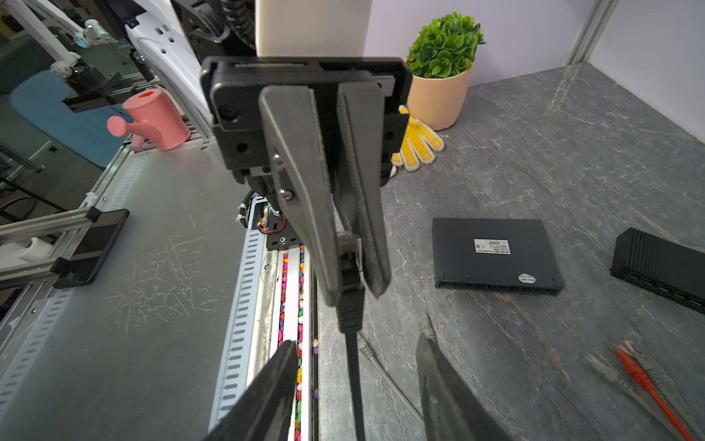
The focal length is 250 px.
Q: If we keep only the pixel columns to the left of the label-up switch's center, is the black plug's center kept?
A: yes
Q: Which half of the photo would a careless crop have to discard to lose the label-up switch, right or left?
A: right
Q: If both were identical tools, which would look smaller to this wrist camera, the black plug or the label-up switch?
A: the label-up switch
Q: If they were matching objects, which would take up fewer pixels in this wrist-camera shot, the label-up switch or the black plug?
A: the label-up switch
